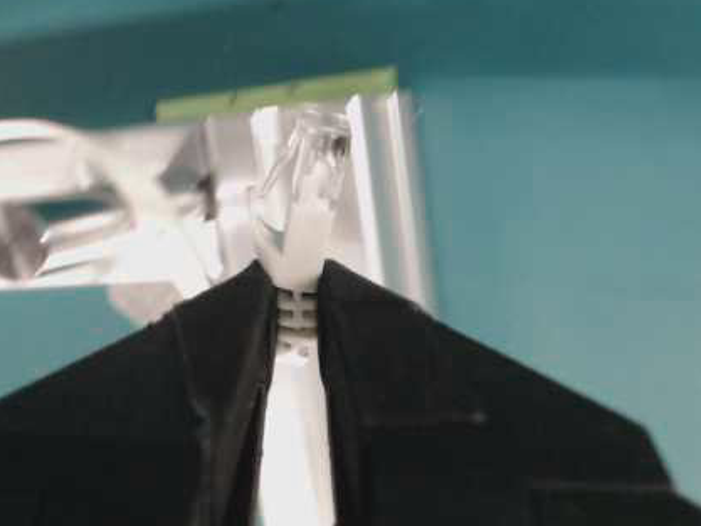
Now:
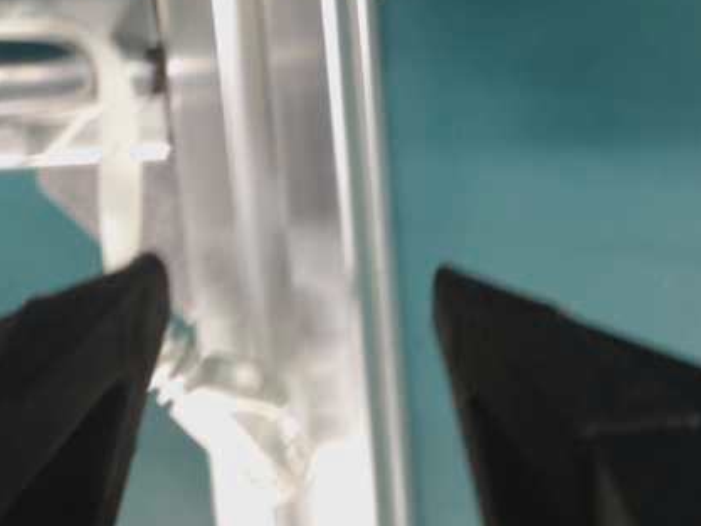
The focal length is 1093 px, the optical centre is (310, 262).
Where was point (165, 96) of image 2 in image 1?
[216, 220]
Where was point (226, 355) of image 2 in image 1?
moved
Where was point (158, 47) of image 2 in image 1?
[208, 179]
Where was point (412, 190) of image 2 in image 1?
[455, 291]
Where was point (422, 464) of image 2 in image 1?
out of view
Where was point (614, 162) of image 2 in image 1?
[643, 260]
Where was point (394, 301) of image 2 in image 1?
hidden
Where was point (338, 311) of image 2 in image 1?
hidden
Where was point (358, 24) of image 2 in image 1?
[392, 144]
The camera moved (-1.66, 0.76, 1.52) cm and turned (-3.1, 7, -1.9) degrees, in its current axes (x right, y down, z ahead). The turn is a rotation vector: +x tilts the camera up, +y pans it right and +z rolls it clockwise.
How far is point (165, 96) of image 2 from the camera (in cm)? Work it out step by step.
In image 1: (216, 220)
Lens distortion: small
Corrected for the turn = (216, 220) rotated by (3.1, -7, 1.9) degrees = (81, 154)
Disparity in x = 81 − 165 = -84 px
Pixels from centre = 81 − 310 = -229 px
Depth = (focal length × move right − pixels from centre × move ahead) ÷ disparity = (1093 × (-1.66) − (-229) × 1.52) ÷ (-84) = (-1814.38 − (-348.08)) ÷ (-84) = -1466.3 ÷ (-84) = 17.5 cm
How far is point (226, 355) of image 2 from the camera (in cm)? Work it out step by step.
In image 1: it moved, so can't triangulate
Estimated depth ≈ 18.5 cm
